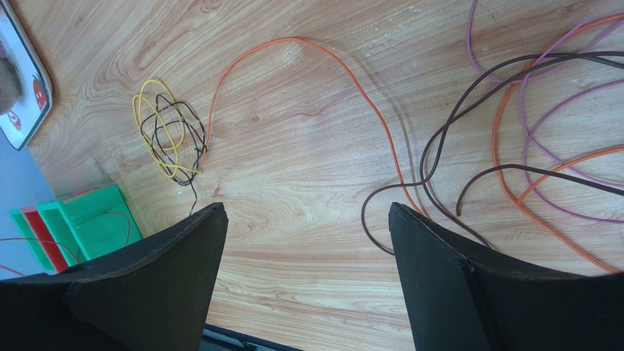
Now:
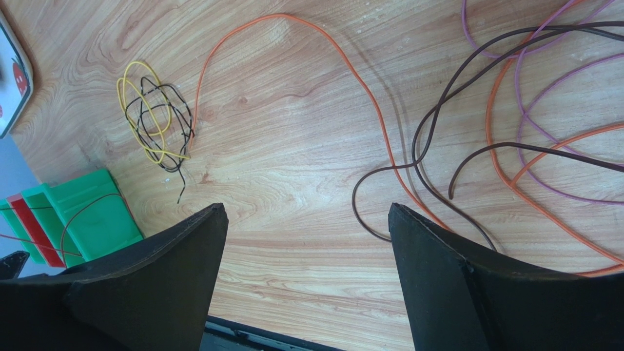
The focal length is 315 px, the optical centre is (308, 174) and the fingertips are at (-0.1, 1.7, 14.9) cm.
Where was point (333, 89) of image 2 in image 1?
[343, 109]
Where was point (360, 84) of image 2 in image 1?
[369, 105]
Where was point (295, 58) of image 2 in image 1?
[306, 79]
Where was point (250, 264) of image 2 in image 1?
[260, 277]
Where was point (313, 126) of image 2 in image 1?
[323, 143]
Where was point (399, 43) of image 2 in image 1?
[406, 67]
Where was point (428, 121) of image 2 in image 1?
[436, 140]
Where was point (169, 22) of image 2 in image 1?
[185, 43]
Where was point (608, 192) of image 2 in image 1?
[614, 211]
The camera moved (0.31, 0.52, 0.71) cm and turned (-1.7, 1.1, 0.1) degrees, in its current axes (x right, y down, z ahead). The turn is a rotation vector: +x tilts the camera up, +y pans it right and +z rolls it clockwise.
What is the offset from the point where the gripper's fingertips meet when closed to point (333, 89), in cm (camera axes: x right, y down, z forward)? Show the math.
In image 1: (343, 109)
Lens distortion: small
Corrected for the turn = (343, 109) rotated by (1.7, -1.1, -0.1) degrees = (337, 99)
Disparity in y = 99 − 89 = 10 px
Pixels from centre = 99 − 174 = -75 px
Depth = (focal length × move down − pixels from centre × move ahead) ÷ disparity = (315 × 0.52 − (-75) × 0.71) ÷ 10 = (163.8 − (-53.25)) ÷ 10 = 217.05 ÷ 10 = 21.7 cm
Right of the camera = (x − centre x) × depth ÷ focal length = (333 − 308) × 21.7 ÷ 315 = 1.7 cm
Down from the camera = (y − centre y) × depth ÷ focal length = (89 − 174) × 21.7 ÷ 315 = -5.9 cm
From the fingertips = (right, down, depth) − fingertips = (1.7, -5.9, 21.7) − (-0.1, 1.7, 14.9) = (1.8, -7.6, 6.8) cm
Would the fingertips close on that exact spot? no
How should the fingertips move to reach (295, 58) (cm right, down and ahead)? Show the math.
In image 1: (306, 79)
Lens distortion: small
Corrected for the turn = (306, 79) rotated by (1.7, -1.1, -0.1) degrees = (300, 69)
Disparity in y = 69 − 58 = 11 px
Pixels from centre = 69 − 174 = -105 px
Depth = (focal length × move down − pixels from centre × move ahead) ÷ disparity = (315 × 0.52 − (-105) × 0.71) ÷ 11 = (163.8 − (-74.55)) ÷ 11 = 238.35 ÷ 11 = 21.7 cm
Right of the camera = (x − centre x) × depth ÷ focal length = (295 − 308) × 21.7 ÷ 315 = -0.9 cm
Down from the camera = (y − centre y) × depth ÷ focal length = (58 − 174) × 21.7 ÷ 315 = -8.0 cm
From the fingertips = (right, down, depth) − fingertips = (-0.9, -8.0, 21.7) − (-0.1, 1.7, 14.9) = (-0.8, -9.7, 6.8) cm
Would the fingertips close on that exact spot? no
